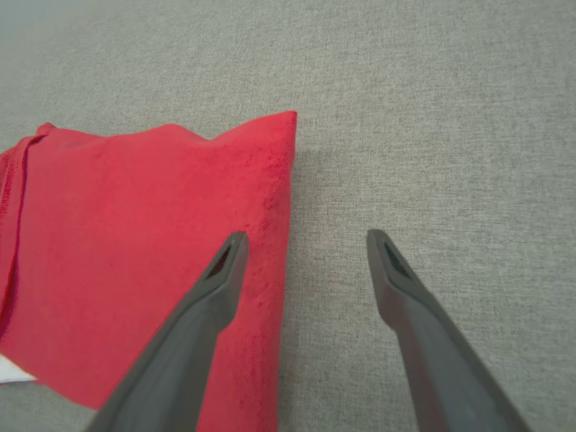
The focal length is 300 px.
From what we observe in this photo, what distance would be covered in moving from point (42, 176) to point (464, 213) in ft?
0.75

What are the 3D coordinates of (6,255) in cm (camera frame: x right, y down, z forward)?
(-16.4, 2.3, 17.0)

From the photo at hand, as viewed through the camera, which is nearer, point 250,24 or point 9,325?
point 9,325

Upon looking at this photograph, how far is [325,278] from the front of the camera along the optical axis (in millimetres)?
146

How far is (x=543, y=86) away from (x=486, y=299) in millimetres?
117

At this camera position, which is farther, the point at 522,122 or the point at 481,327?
the point at 522,122

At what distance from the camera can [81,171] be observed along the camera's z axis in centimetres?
15.9

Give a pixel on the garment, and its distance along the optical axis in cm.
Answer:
(122, 240), 14.6 cm

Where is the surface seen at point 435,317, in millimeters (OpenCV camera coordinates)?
(35, 24, 68)

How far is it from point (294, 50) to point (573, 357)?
22.6 cm

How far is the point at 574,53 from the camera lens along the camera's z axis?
14.9 centimetres

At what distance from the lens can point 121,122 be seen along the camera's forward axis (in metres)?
0.23

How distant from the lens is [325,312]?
0.14 m

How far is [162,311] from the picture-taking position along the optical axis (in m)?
0.14

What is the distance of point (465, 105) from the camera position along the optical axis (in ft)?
0.51

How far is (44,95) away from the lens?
0.29m

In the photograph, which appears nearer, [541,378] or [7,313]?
[541,378]

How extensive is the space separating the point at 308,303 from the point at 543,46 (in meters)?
0.19
